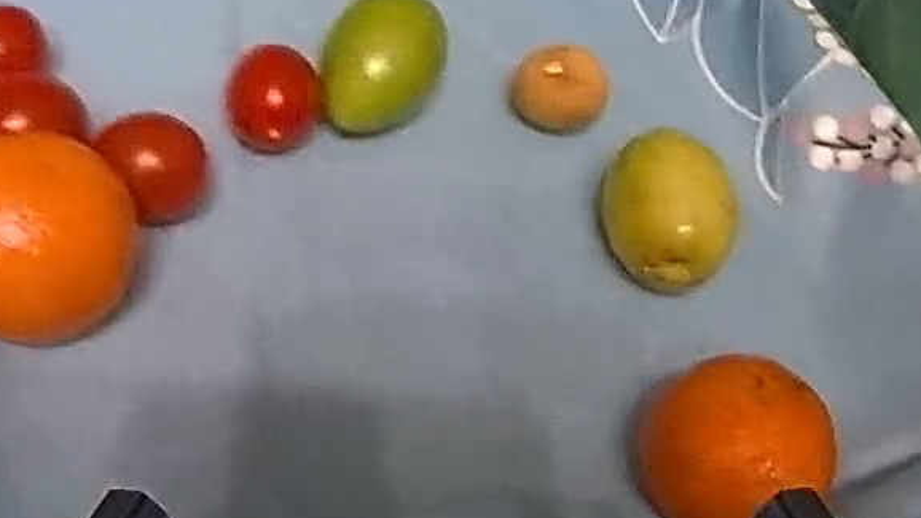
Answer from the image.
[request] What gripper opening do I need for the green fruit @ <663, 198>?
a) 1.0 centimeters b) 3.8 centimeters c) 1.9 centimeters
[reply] b)
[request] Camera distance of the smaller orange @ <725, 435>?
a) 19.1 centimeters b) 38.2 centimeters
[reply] a)
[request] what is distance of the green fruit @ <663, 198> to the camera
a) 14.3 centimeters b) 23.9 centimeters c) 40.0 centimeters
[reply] b)
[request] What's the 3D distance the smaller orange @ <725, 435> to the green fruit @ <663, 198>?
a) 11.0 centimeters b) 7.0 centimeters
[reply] b)
